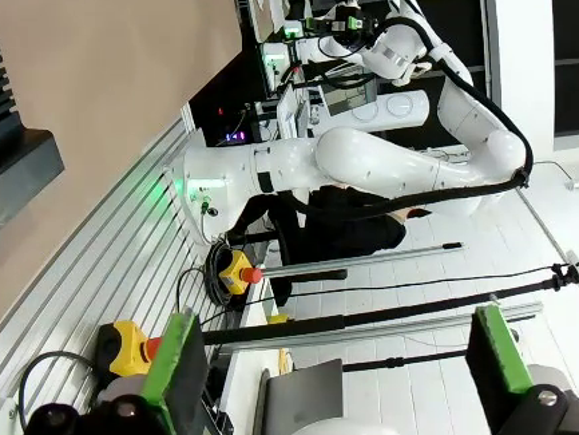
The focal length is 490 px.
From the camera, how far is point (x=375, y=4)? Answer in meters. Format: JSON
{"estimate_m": 4.47}
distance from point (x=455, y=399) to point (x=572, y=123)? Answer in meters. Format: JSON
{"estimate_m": 3.82}
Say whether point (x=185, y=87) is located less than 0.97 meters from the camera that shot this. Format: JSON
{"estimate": true}
